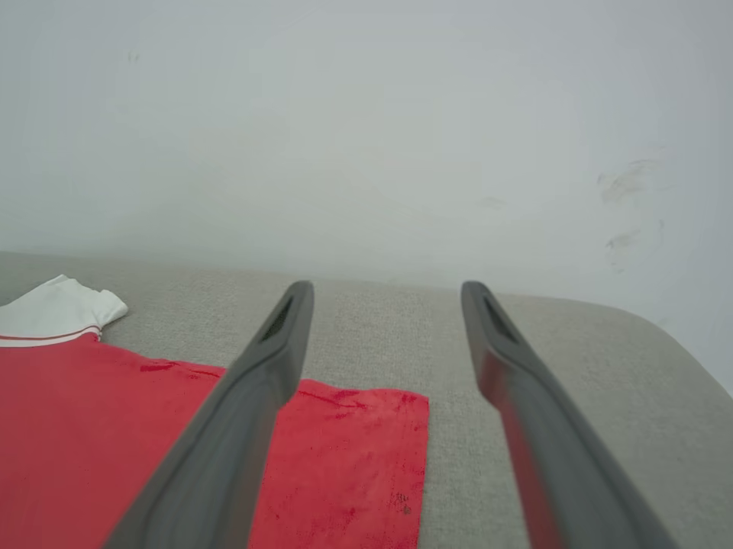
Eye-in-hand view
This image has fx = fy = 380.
distance camera the spot at pixel (x=381, y=356)
It's about 12.8 in away.
distance camera the spot at pixel (x=289, y=375)
It's about 3.3 in away.
distance camera the spot at pixel (x=343, y=476)
It's about 9.0 in away.
distance camera the spot at pixel (x=369, y=152)
It's about 22.1 in away.
